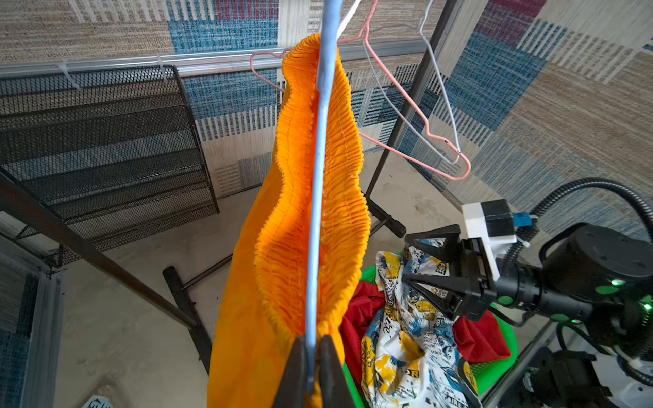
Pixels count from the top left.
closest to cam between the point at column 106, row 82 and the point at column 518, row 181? point at column 106, row 82
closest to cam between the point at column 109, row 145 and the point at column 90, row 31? point at column 90, row 31
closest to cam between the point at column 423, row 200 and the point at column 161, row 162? point at column 161, row 162
